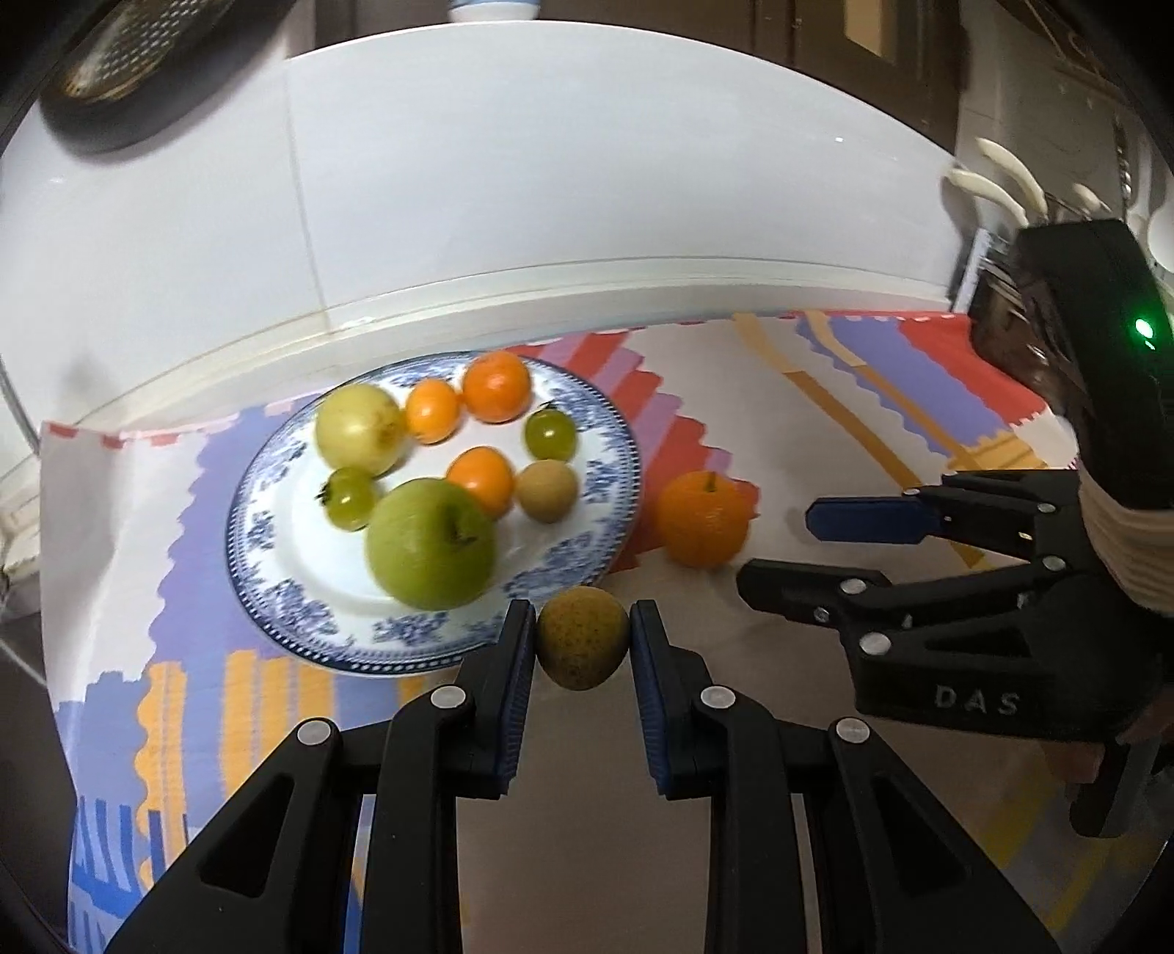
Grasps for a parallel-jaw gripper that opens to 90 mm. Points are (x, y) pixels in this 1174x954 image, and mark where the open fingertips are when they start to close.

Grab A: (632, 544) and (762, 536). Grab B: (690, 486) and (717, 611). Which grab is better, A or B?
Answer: A

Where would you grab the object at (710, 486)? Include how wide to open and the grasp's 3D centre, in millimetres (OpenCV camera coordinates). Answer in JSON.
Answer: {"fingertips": [[638, 539], [754, 534]], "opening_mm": 52, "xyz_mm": [50, 16, 187]}

